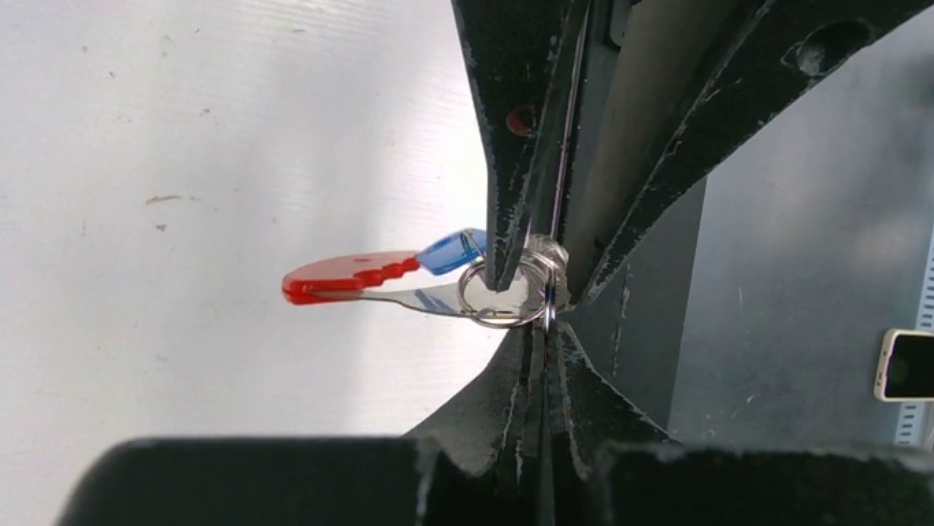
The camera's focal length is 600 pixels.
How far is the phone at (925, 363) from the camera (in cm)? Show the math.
Real size ≈ 7.8 cm
Endpoints: (922, 400), (928, 333)
Apparent size = sqrt((928 - 922)^2 + (400 - 333)^2) = 67 px
Depth = focal length * real size / apparent size = 600 * 7.8 / 67 = 69.9 cm
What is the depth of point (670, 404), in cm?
52.2
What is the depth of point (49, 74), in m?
0.311
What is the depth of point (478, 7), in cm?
7.3
